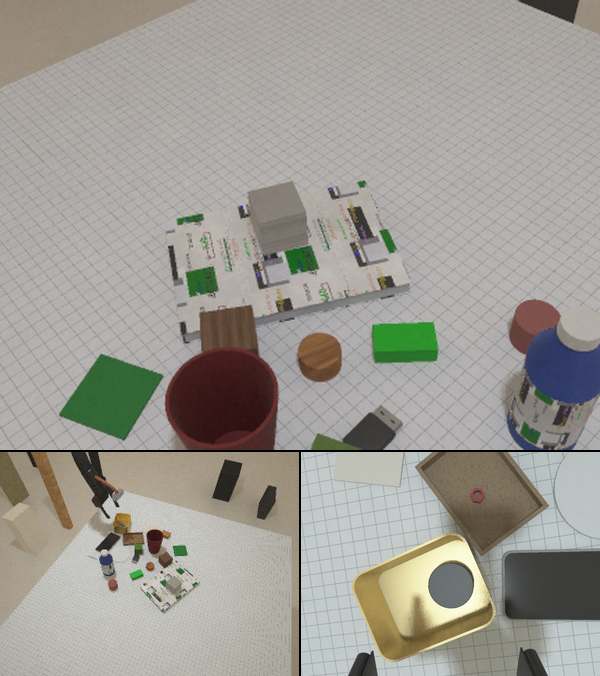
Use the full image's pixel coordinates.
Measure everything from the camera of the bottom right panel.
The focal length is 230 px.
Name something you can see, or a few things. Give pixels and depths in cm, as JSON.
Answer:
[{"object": "tile", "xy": [369, 465], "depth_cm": 24.9}, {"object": "phone", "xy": [557, 585], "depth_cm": 22.3}, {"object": "coaster", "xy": [586, 491], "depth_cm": 22.3}, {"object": "bin", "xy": [410, 604], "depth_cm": 24.6}, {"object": "cylinder", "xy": [451, 585], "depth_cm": 22.0}, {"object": "nut", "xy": [476, 491], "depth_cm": 23.1}]

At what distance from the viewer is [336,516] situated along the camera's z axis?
0.846ft

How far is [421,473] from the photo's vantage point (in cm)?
23.1

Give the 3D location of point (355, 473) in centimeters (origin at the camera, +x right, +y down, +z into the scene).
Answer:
(-10.2, -9.7, 25.1)

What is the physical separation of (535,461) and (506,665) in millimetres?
207

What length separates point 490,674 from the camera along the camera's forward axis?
9.47 inches

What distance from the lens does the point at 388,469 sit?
247 mm

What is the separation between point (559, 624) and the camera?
0.759 ft

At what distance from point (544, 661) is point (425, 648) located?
0.413 feet

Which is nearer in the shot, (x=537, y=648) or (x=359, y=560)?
(x=537, y=648)

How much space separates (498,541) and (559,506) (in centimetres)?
6.9

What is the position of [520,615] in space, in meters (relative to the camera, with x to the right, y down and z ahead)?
(0.068, 0.050, 0.228)

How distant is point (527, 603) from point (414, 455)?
0.623ft

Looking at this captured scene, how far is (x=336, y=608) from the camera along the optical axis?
260 millimetres

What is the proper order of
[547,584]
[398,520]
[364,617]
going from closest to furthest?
1. [364,617]
2. [547,584]
3. [398,520]

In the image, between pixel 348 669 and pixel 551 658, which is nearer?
pixel 551 658

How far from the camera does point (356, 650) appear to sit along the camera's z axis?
0.258 m

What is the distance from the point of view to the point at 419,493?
246 millimetres
